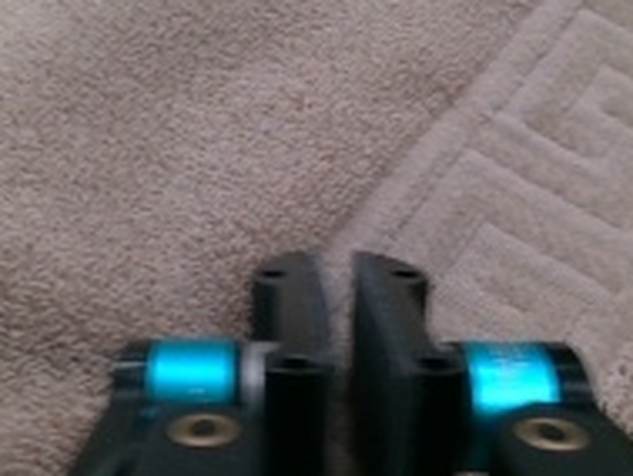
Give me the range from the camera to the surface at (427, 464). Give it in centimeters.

7.9 centimeters from the camera.

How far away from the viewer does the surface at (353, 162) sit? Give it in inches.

Around 5.2 inches.

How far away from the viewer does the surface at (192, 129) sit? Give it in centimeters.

It's roughly 13.4 centimeters from the lens.

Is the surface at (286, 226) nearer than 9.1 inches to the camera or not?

Yes

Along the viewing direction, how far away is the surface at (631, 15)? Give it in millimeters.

Roughly 182 millimeters.

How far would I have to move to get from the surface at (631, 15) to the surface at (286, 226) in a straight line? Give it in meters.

They're about 0.114 meters apart.

